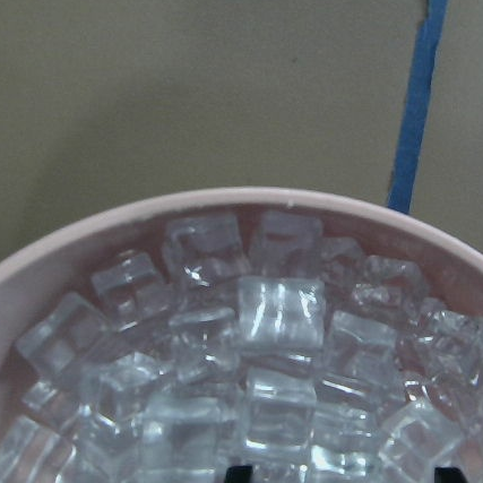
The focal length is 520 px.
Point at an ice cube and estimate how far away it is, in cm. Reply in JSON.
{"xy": [286, 239], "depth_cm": 16.3}
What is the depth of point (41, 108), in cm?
20.4
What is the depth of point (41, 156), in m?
0.207
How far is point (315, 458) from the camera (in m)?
0.168
